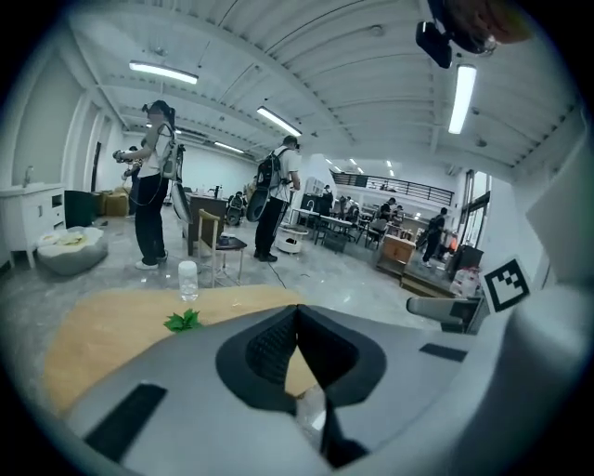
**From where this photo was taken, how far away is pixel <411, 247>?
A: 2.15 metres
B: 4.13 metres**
A

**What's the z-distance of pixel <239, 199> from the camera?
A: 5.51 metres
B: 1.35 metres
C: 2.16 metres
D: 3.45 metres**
D

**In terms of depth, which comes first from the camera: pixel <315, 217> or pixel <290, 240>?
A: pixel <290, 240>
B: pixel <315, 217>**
A

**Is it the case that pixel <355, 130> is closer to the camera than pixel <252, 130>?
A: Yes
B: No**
A

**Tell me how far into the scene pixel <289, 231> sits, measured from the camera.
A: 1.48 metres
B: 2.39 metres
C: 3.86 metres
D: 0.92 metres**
B

